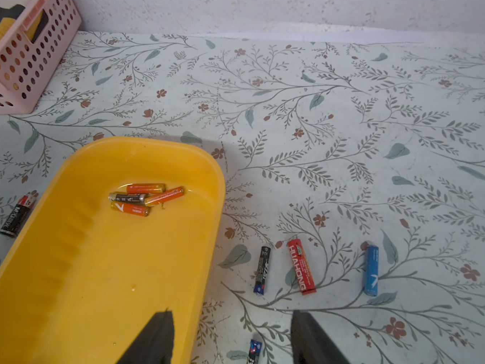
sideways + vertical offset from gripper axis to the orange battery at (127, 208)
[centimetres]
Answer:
11.8 to the left and 5.0 down
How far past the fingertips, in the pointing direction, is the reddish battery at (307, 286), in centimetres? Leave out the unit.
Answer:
9.7
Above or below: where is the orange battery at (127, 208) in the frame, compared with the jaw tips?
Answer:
Above.
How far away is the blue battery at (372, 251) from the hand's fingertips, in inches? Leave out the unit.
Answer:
7.5
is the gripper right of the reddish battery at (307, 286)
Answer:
No.
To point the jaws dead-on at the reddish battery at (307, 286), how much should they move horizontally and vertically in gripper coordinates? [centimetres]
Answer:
6.8 to the right and 8.3 down
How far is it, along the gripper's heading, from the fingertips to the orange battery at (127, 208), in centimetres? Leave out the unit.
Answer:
16.9
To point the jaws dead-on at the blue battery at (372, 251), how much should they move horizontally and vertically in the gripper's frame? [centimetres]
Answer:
13.3 to the right and 6.5 down
